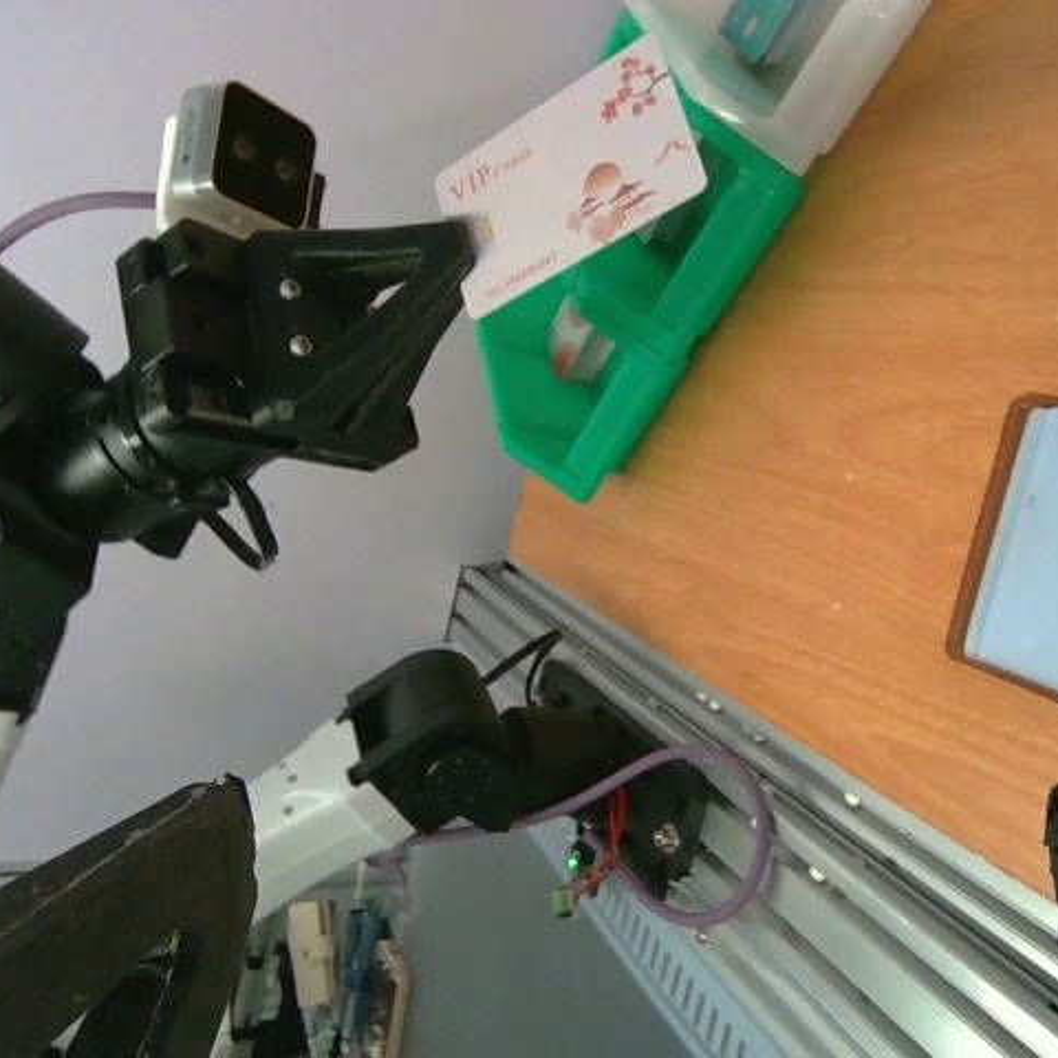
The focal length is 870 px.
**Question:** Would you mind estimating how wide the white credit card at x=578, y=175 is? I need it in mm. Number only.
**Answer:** 72

